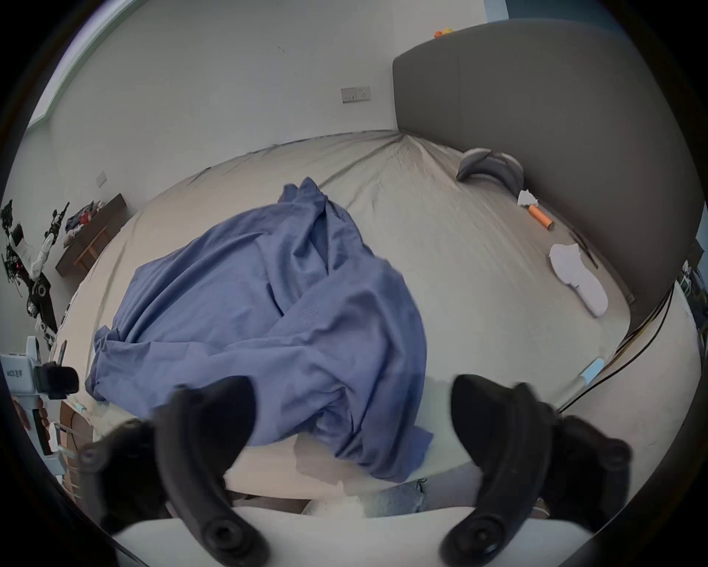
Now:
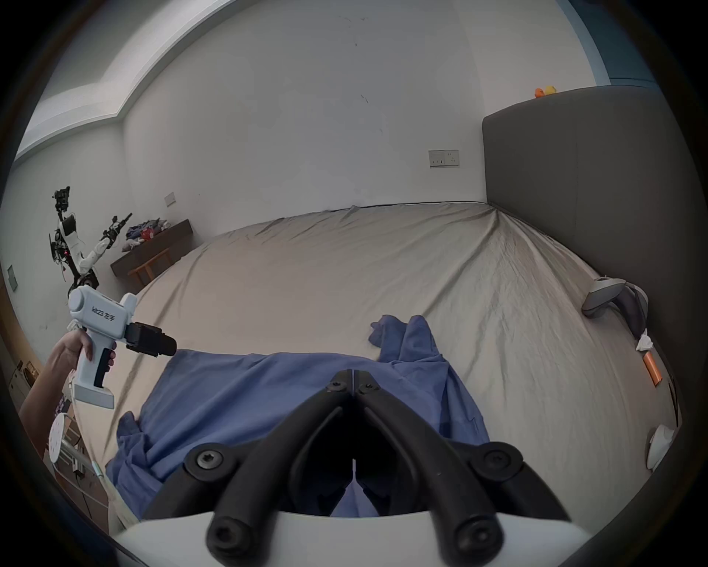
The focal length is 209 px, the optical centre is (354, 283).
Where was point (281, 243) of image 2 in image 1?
[211, 182]
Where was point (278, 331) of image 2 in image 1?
[215, 223]
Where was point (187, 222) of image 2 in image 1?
[120, 196]
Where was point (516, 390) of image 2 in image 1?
[384, 210]
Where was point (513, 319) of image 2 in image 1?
[389, 182]
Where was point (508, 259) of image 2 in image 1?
[397, 157]
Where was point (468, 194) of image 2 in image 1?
[380, 124]
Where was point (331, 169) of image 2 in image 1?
[251, 114]
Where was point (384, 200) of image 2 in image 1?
[301, 136]
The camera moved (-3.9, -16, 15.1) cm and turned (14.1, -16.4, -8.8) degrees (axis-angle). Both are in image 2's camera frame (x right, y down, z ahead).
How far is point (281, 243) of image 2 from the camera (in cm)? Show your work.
Same point in image 1: (211, 182)
Lens distortion: too large to triangulate
Depth by eye ≈ 85.9 cm
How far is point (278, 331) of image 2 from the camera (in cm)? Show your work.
Same point in image 1: (215, 223)
Lens distortion: too large to triangulate
Depth by eye ≈ 37.7 cm
